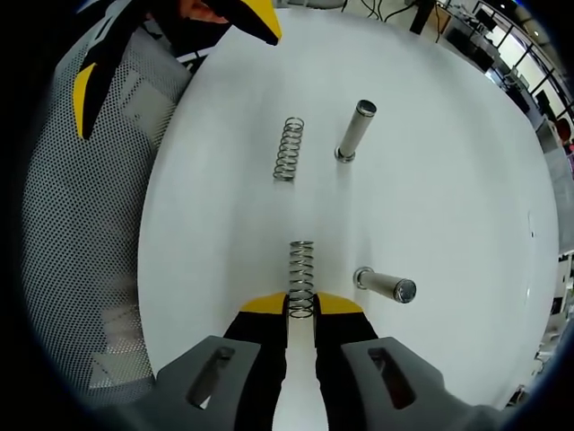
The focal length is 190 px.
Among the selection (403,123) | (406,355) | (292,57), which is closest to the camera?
(406,355)

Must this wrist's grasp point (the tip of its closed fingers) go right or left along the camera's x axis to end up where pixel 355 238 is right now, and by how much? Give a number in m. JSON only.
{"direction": "right", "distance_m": 0.040}

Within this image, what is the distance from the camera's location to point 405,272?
0.124 m

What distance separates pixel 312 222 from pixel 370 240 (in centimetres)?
4.5

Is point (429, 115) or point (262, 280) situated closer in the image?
point (262, 280)

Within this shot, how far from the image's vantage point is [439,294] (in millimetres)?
118

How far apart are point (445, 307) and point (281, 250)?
0.159 meters

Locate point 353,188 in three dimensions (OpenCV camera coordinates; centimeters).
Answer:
(4.5, -1.9, 13.9)

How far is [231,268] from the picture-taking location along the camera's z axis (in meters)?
0.126

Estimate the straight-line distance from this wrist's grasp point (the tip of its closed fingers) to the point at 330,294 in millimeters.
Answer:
32

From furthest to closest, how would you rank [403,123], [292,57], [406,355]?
[292,57]
[403,123]
[406,355]

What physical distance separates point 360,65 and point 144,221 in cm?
29.8

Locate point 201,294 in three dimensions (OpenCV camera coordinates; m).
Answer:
(-0.070, 0.062, 0.121)

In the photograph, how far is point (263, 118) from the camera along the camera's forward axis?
15.5 cm

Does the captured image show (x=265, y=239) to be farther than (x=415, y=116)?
No

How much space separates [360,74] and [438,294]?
9.71 inches

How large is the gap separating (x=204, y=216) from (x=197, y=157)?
5.5 cm

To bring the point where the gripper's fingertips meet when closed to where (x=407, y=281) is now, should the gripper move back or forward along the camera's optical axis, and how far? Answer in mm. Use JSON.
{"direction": "back", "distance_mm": 56}

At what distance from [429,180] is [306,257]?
0.430 feet

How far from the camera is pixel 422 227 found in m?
0.132

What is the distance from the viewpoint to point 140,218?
0.502 ft

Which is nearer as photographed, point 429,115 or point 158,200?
point 158,200

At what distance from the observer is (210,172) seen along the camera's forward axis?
143 mm

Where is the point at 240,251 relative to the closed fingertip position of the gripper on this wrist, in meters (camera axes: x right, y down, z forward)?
(-0.042, -0.034, 0.004)

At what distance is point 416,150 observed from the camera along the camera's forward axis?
14.9 centimetres

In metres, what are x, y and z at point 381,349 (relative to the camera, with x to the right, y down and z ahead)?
(0.031, 0.049, 0.050)

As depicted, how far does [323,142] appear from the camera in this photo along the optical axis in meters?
0.148
